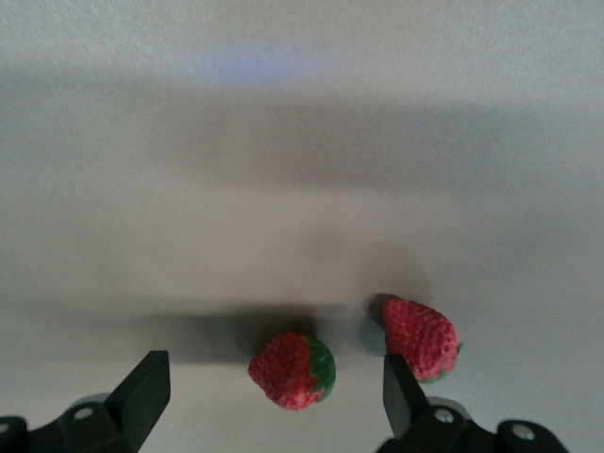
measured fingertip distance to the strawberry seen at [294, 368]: 15 mm
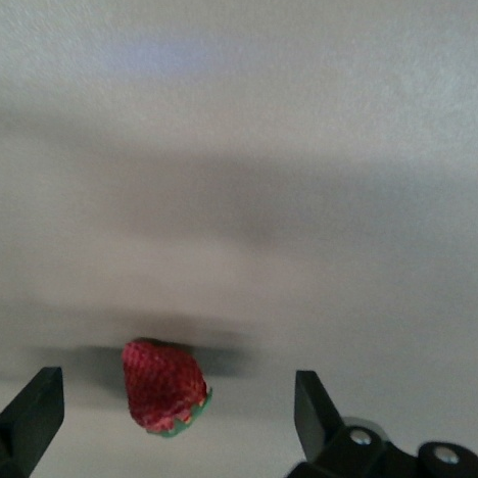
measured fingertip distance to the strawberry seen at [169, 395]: 18 mm
